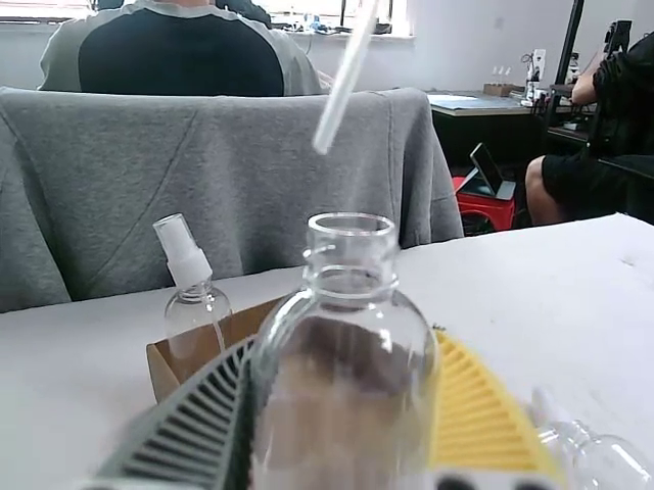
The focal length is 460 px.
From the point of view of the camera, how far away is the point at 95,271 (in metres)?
0.502

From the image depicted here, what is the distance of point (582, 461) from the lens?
31.3cm

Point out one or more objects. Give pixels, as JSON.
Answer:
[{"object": "thin tube", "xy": [346, 77]}, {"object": "capped bottle", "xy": [192, 296]}, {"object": "box", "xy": [165, 361]}, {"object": "open bottle", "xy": [342, 379]}]

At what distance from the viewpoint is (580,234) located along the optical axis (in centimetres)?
65.7

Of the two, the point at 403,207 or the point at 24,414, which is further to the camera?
the point at 403,207

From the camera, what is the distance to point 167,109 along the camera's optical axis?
45.8 centimetres

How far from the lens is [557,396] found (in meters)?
0.374

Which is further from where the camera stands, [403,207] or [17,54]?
[17,54]

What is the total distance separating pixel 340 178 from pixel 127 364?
0.306 metres

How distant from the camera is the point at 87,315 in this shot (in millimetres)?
463

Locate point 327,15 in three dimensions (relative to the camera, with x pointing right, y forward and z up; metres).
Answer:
(-0.007, 2.328, 1.161)

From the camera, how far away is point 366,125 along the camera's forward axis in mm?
537

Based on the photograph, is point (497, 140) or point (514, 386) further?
point (497, 140)

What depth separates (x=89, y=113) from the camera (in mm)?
439

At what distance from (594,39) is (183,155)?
8.791ft

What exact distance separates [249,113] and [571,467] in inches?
16.50

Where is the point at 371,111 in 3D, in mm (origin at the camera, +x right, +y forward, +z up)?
(49, 533, 156)

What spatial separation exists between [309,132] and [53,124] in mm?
250
